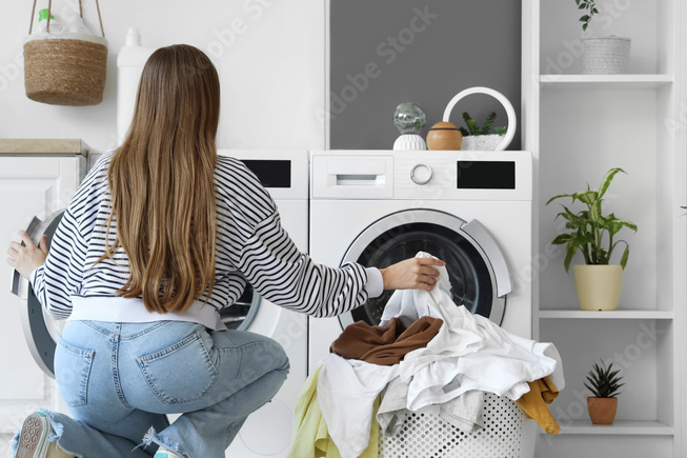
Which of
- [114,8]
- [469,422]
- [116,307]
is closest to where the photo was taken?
[116,307]

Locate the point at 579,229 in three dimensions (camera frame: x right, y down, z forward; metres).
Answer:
(0.76, 0.00, 2.98)

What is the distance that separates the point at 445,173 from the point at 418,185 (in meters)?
0.09

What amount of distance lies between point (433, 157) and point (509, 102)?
0.45 m

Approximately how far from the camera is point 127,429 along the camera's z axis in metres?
2.03

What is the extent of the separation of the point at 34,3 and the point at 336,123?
114 centimetres

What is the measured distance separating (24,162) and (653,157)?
6.77 ft

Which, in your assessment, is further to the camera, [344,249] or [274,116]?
[274,116]

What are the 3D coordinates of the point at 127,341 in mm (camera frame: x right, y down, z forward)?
(-444, 232, 1869)

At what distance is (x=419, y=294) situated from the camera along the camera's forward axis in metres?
2.37

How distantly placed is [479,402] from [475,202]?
2.34ft

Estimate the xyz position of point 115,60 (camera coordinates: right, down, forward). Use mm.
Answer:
(-802, -591, 3192)

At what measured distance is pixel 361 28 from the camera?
125 inches

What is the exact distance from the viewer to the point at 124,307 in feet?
6.15

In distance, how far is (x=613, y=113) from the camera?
3.20 metres

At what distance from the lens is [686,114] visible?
2.93m

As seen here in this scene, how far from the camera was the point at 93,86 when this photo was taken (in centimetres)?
303

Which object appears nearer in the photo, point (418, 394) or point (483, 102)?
point (418, 394)

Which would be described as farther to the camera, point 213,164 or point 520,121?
point 520,121

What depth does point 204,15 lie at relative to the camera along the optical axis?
3.22 m

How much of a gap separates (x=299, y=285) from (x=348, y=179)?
2.60ft

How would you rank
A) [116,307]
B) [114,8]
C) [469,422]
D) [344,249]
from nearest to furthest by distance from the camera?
[116,307], [469,422], [344,249], [114,8]

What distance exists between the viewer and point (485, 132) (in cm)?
302
